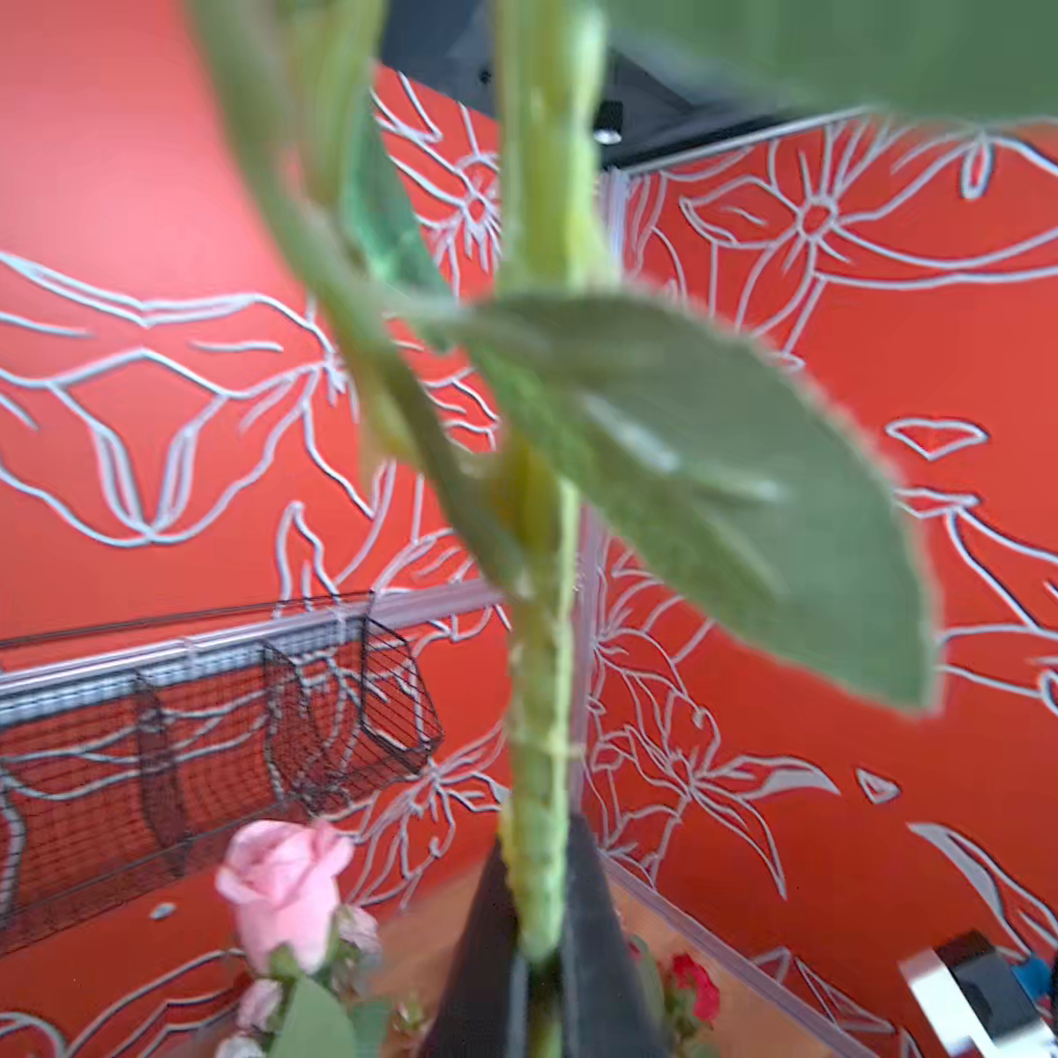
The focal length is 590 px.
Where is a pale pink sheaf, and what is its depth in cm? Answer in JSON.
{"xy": [285, 861], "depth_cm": 25.8}
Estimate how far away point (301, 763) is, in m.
0.673
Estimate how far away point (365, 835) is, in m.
0.749
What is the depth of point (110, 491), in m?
0.506
